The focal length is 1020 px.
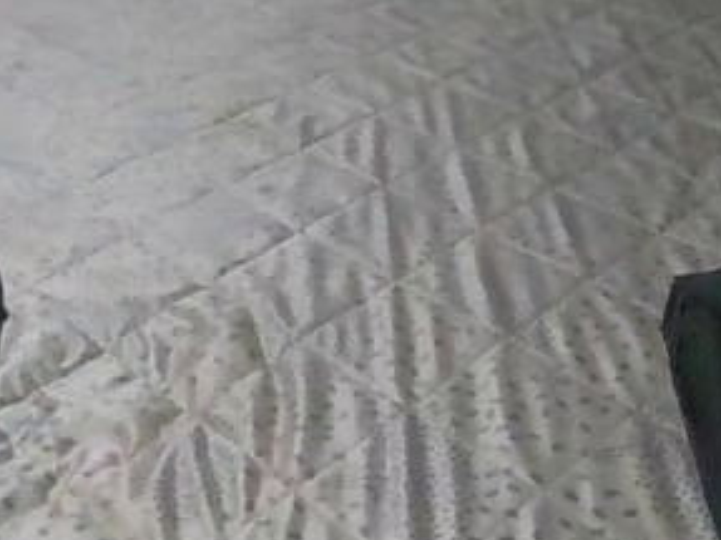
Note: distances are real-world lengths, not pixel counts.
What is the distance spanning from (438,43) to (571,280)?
39.7cm

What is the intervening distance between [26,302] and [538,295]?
1.195 ft

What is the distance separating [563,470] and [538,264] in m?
0.198

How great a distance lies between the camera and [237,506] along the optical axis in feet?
1.893

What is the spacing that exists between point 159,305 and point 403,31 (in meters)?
0.489

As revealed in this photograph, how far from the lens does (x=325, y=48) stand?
1049 millimetres

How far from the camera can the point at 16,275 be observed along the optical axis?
0.752 meters

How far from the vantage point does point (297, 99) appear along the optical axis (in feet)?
3.163

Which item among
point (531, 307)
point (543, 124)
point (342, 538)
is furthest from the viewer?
point (543, 124)

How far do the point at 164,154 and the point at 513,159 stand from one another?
0.298 m

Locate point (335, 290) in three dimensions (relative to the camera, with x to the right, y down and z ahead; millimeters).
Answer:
(-20, 14, 737)

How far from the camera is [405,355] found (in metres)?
0.680

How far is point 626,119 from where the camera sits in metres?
0.933

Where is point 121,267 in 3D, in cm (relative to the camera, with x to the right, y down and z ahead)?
(-18.0, -0.2, 75.7)

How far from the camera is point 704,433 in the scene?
0.102 metres

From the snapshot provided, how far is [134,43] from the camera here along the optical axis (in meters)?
1.067

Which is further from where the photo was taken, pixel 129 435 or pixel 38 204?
pixel 38 204

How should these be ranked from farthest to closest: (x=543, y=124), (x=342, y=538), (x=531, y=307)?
(x=543, y=124) > (x=531, y=307) > (x=342, y=538)

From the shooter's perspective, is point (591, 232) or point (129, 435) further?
point (591, 232)

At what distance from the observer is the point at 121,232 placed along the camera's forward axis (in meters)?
0.793

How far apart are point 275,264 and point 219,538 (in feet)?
0.821

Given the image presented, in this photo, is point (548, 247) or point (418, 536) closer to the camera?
point (418, 536)

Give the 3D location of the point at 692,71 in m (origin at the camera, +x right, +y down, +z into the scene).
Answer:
(0.311, -0.189, 1.009)
